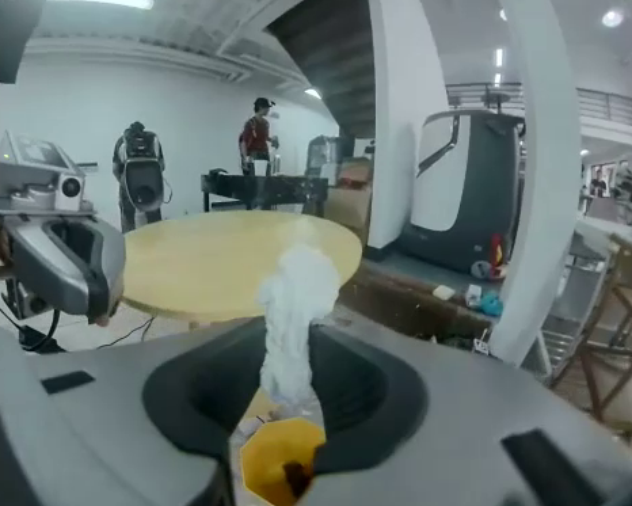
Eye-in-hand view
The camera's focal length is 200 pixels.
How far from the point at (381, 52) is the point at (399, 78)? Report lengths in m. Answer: Around 0.24 m
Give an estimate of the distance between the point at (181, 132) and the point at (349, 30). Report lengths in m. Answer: Around 2.65 m
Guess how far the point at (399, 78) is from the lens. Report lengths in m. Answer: Around 1.10 m
